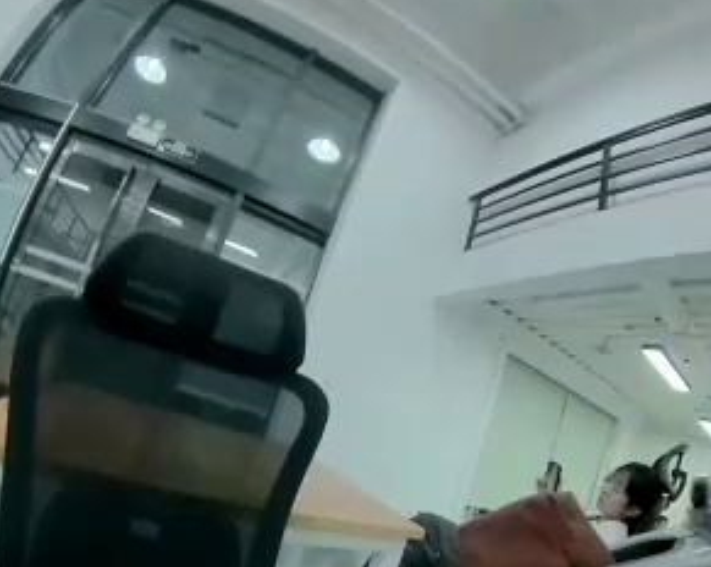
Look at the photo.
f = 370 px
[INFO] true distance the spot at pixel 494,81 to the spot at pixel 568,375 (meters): 3.69
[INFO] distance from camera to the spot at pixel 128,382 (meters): 0.49
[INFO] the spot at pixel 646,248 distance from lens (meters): 1.99
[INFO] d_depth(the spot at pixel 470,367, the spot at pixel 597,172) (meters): 0.92
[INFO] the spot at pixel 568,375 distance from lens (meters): 4.40
